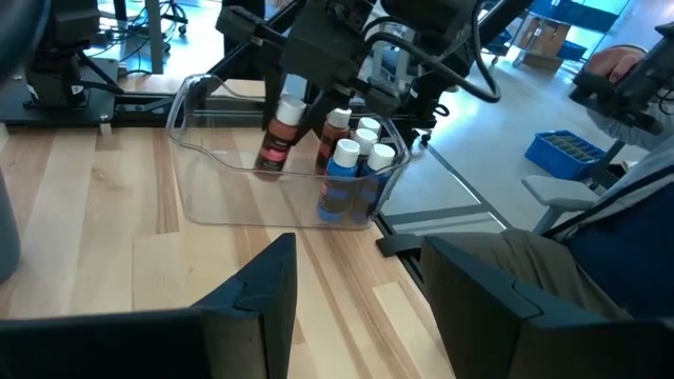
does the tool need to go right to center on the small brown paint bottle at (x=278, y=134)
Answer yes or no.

No

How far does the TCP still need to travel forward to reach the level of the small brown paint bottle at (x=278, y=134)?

10.1 in

